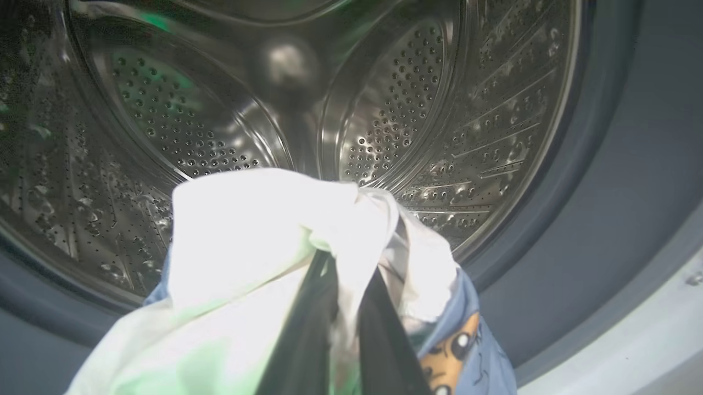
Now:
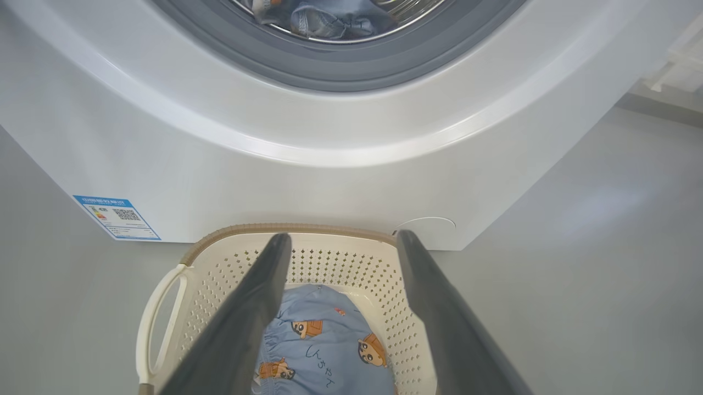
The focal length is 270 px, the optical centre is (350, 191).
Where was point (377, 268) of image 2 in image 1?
out of view
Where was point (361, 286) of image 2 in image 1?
out of view
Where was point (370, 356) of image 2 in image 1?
out of view
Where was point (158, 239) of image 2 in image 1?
out of view
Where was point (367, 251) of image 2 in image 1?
out of view
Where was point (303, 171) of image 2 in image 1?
out of view
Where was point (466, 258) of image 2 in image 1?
out of view
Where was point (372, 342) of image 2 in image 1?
out of view
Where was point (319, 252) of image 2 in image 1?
out of view
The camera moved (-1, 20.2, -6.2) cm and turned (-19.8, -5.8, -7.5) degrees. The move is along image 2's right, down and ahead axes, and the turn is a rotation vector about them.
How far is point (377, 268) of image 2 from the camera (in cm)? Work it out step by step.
Match in image 1: out of view, so can't triangulate
Estimated depth ≈ 39.8 cm
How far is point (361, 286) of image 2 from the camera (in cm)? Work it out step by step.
Match in image 1: out of view, so can't triangulate
Estimated depth ≈ 43.6 cm
